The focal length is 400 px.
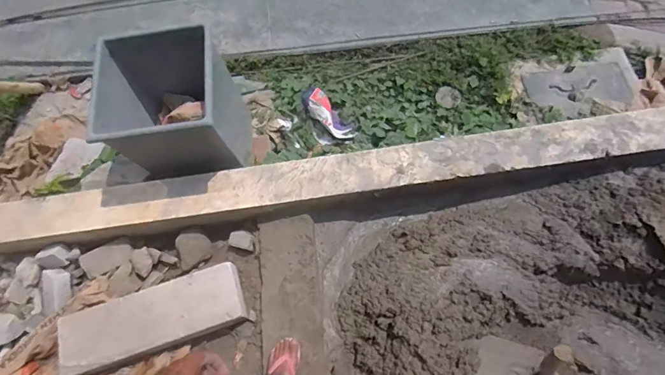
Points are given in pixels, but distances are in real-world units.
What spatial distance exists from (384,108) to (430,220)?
61.1 cm

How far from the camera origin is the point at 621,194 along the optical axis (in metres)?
1.37

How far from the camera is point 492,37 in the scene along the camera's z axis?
6.247 ft

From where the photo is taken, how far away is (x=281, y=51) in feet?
6.43

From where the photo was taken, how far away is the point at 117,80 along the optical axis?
1354mm

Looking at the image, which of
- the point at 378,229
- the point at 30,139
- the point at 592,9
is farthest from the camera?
the point at 592,9

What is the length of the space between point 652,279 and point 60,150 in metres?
2.29

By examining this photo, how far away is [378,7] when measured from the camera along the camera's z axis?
81.38 inches

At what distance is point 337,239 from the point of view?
148.2 cm

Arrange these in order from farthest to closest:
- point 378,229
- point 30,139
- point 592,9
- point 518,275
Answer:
point 592,9 > point 30,139 > point 378,229 > point 518,275

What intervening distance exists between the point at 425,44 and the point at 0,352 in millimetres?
2091

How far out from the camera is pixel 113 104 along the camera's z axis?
128.5 cm

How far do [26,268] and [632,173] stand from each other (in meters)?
2.20

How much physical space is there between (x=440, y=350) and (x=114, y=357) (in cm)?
101.9

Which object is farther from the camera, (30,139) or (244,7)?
(244,7)

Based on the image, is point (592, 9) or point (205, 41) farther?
point (592, 9)

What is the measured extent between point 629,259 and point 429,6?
4.771 ft

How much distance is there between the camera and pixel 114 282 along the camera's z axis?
1409mm

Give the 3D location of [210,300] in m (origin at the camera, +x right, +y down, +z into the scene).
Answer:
(-0.403, 0.371, 1.315)

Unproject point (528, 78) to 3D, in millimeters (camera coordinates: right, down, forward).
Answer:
(893, -498, 1815)

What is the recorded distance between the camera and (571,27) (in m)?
1.92

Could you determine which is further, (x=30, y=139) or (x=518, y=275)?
(x=30, y=139)

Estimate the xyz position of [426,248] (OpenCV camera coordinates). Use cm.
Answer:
(32.8, 21.2, 138.8)
